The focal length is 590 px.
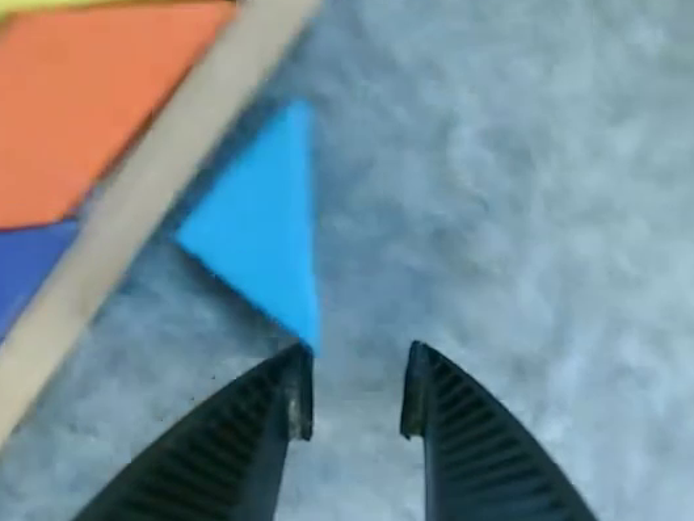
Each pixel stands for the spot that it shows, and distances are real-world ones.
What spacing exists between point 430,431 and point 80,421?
0.071 meters

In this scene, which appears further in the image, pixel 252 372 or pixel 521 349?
pixel 521 349

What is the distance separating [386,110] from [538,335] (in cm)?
5.9

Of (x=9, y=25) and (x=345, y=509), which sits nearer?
(x=9, y=25)

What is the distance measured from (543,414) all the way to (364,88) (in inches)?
3.21

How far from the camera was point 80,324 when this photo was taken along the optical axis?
0.361ft

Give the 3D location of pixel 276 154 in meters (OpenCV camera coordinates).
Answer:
(-0.013, -0.019, 0.107)

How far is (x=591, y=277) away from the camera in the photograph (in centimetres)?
12.8

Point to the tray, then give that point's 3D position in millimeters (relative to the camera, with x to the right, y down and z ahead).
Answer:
(190, 122), at (-28, -24, 105)

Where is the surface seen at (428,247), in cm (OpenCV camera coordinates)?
(1.7, -0.3, 12.2)

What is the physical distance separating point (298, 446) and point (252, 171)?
0.195ft

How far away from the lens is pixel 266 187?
0.108 meters

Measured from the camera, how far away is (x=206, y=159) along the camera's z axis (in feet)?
0.371

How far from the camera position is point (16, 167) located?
10.2 centimetres

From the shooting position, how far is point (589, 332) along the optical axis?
13.1 cm

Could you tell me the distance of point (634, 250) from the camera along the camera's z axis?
128 mm

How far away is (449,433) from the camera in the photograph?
0.098m
